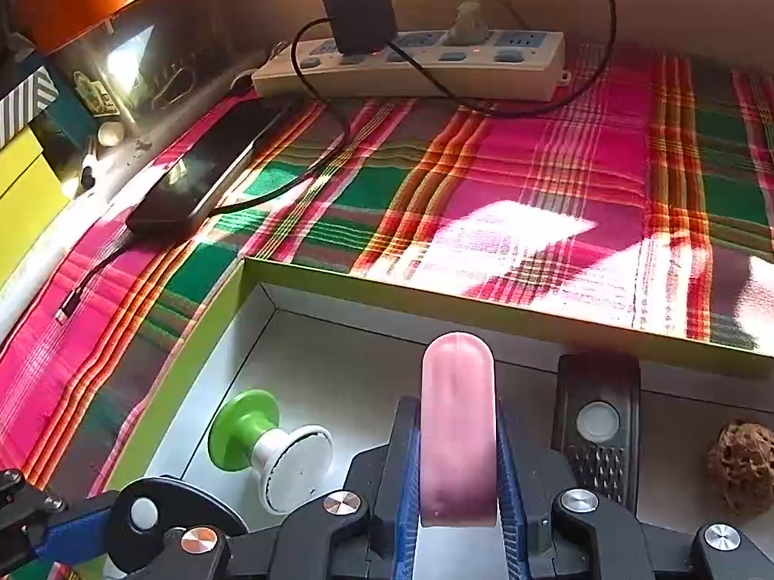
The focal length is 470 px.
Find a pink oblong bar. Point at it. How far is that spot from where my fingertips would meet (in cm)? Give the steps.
Where the fingertips would meet: pixel (456, 423), depth: about 12.9 cm
Pink oblong bar: pixel (458, 462), depth: about 10.2 cm
Ahead = object depth - fingertip depth = 10.2 - 12.9 = -2.7 cm
Right of the fingertips: about 0.0 cm
Down from the fingertips: about 0.2 cm
Distance = sqrt(ahead^2 + right^2 + down^2) = sqrt((-2.7)^2 + 0.0^2 + 0.2^2) = 2.7 cm
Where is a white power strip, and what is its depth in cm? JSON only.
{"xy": [513, 63], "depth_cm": 28.2}
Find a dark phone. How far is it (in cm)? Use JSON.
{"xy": [174, 208], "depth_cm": 25.8}
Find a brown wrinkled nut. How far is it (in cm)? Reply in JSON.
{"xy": [746, 455], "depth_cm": 11.1}
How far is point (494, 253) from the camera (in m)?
0.209
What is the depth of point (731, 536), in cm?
6.4
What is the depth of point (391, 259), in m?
0.217
